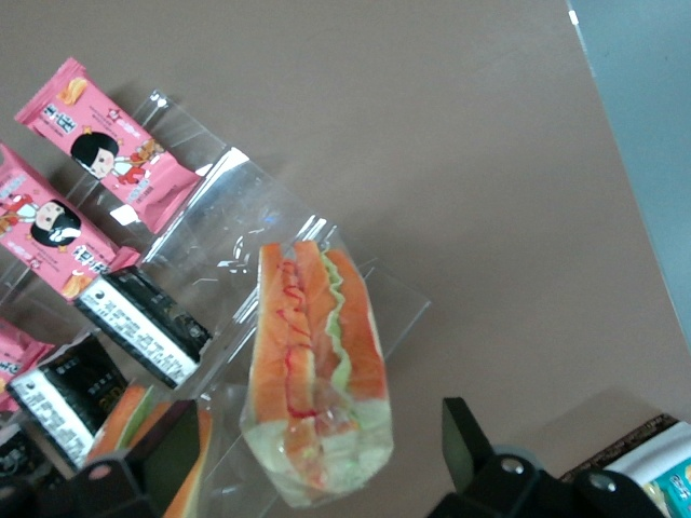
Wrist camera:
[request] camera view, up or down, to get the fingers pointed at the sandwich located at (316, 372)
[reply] Up.
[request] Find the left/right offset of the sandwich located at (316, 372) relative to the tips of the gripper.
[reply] Left by 0.2 centimeters.
